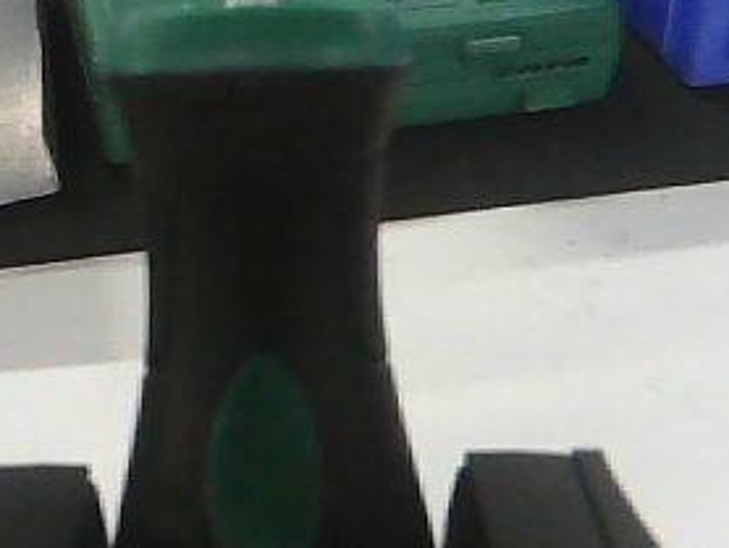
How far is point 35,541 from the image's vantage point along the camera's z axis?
99 millimetres

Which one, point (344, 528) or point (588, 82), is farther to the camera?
point (588, 82)

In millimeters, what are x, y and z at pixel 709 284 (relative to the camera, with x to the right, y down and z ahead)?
(204, 6, 785)

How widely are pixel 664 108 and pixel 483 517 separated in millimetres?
814

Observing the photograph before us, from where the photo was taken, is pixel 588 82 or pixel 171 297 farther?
pixel 588 82

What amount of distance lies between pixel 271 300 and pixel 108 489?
0.537 m

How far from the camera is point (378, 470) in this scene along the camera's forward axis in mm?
101

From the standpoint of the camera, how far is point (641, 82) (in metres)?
0.892

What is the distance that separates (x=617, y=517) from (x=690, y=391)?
629 millimetres

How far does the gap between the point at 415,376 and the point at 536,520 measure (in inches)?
24.01

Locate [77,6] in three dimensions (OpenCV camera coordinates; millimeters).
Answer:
(-184, -172, 818)

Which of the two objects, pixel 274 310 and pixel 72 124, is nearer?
pixel 274 310

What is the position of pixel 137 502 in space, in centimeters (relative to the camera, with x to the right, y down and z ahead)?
(-1.8, 1.8, 10.1)

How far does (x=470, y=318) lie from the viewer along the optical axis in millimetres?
752

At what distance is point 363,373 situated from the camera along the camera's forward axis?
0.101 metres

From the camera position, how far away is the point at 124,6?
2.638ft

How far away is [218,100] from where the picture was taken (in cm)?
9.3

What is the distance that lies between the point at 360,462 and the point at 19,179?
2.034 feet

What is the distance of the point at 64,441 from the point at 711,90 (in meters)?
0.500

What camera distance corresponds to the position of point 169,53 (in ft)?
0.302

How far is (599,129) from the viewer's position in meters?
0.864
